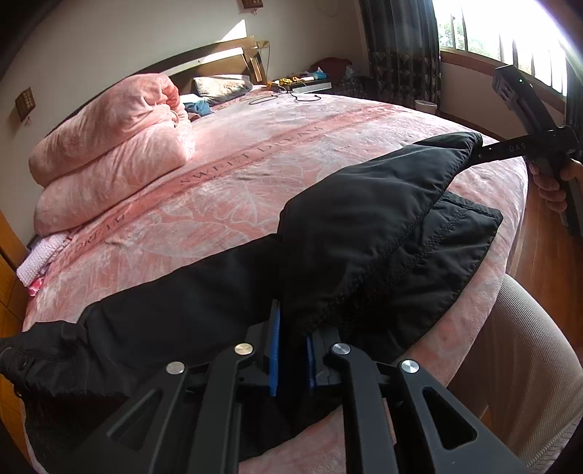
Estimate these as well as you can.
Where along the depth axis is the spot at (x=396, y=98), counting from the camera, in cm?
Approximately 196.4 centimeters.
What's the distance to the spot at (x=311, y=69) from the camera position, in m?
Approximately 1.681 meters.
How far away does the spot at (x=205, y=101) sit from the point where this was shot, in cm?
121.7 centimeters or so.
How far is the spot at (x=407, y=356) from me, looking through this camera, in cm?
Estimated at 16.2 centimeters.
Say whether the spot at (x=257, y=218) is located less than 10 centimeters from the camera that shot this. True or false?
False.
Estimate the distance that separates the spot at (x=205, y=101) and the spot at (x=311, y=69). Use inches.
I'd say 46.6 inches.
